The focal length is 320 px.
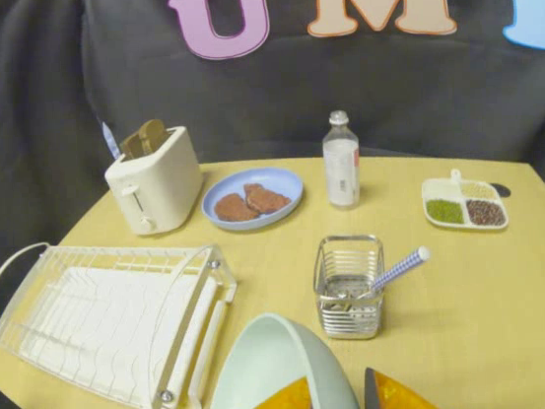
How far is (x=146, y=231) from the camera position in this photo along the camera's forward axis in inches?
24.53

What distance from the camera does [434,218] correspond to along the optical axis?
1.614 ft

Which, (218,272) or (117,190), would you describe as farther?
(117,190)

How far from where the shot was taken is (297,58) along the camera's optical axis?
78.0 centimetres

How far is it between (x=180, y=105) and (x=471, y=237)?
897 millimetres

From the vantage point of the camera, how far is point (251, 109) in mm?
912

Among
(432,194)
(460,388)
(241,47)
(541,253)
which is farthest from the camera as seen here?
(241,47)

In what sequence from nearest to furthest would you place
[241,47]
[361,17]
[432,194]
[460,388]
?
[460,388], [432,194], [361,17], [241,47]

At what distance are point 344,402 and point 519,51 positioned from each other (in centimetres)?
87.5

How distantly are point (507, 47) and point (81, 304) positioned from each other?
3.623 ft

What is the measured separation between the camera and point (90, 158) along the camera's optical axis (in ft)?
3.279

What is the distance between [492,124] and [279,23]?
2.058 feet

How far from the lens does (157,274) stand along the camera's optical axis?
1.698ft

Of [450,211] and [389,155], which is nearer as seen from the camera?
[450,211]

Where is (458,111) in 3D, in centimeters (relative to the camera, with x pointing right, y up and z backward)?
(44.9, 29.1, -69.4)

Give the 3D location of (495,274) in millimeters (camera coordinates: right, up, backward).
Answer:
(324, -111, -382)

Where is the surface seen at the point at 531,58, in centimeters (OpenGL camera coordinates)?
(57.4, 45.2, -51.8)

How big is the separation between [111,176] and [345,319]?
1.632 ft

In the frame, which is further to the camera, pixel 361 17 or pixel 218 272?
pixel 361 17

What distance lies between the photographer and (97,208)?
81.3cm

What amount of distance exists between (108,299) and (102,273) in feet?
0.265

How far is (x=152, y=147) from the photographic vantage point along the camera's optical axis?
623 mm

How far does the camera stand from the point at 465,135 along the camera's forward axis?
0.715 m
